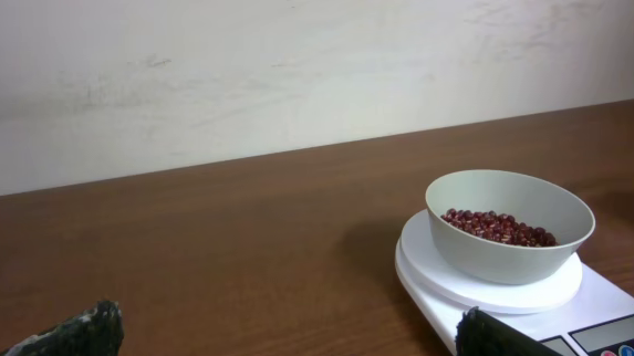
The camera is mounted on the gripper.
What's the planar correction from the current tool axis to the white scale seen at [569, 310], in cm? 20.9 right, then 12.3 down
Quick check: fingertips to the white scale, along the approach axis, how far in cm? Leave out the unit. 13.7
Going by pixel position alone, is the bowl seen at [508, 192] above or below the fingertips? above
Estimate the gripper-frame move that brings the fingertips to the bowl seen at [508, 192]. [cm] 19.8 right, then 6.9 down, then 23.2 forward
